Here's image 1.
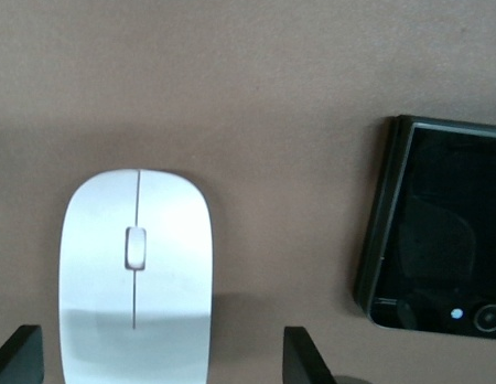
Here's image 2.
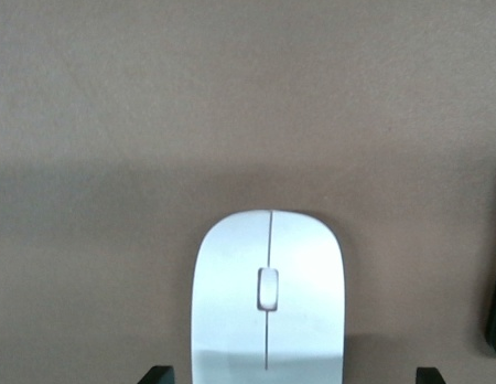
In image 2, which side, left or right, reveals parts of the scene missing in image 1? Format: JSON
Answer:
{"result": "left"}
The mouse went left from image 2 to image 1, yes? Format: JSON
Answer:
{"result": "yes"}
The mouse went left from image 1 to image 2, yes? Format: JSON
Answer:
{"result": "no"}
